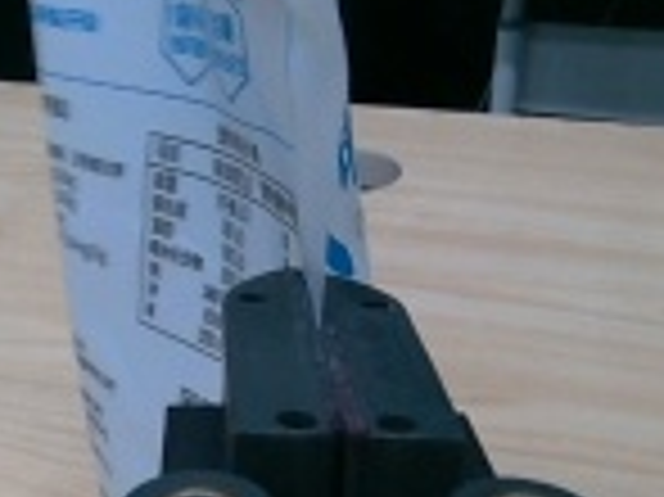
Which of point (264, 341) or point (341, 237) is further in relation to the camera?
point (341, 237)

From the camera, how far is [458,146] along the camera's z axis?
1.463 feet

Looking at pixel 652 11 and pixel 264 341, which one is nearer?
pixel 264 341

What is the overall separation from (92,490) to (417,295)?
133mm

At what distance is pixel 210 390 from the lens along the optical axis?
0.140 m

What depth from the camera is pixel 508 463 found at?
0.249m

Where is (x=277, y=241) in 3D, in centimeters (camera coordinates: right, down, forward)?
(-0.7, -0.1, 12.7)

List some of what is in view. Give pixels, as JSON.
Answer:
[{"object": "bag", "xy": [196, 74]}]

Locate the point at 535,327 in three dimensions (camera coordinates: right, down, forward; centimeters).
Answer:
(6.2, 2.5, 31.0)

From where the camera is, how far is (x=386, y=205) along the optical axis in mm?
392

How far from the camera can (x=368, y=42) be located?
171.6 cm

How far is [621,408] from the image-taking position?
0.889 feet

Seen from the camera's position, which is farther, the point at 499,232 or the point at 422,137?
the point at 422,137

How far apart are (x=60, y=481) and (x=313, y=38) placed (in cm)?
16.2

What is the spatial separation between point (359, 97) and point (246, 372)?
1.681 meters

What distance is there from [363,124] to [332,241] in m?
0.354

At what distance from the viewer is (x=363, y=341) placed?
0.321 ft

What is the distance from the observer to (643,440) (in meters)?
0.259
